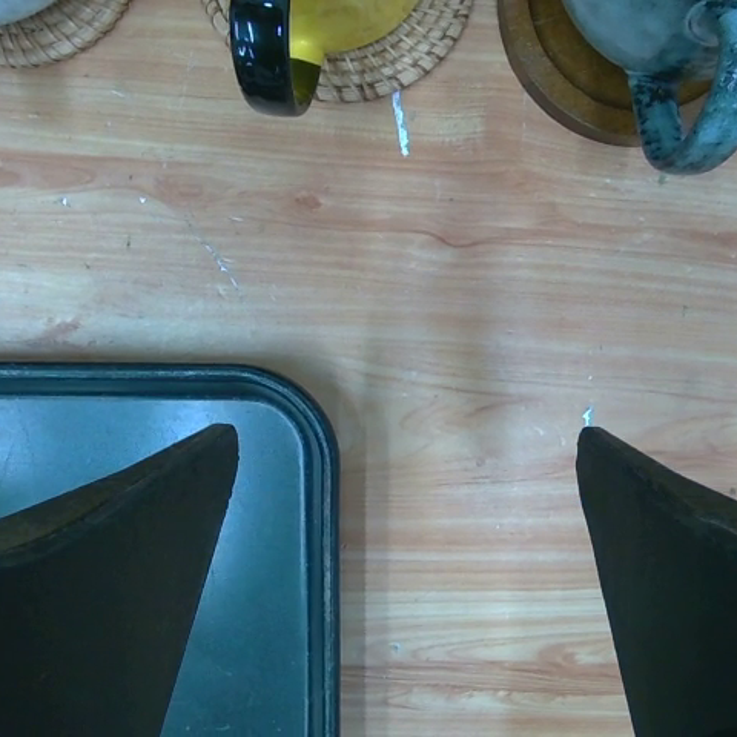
- L/R of the brown coaster at <579, 88> w.r.t. gripper: right
- side shift to align with the yellow mug at <283, 39> (millimetres): left 31
- the woven coaster at <367, 72> side-to-side offset (millimetres): left 17
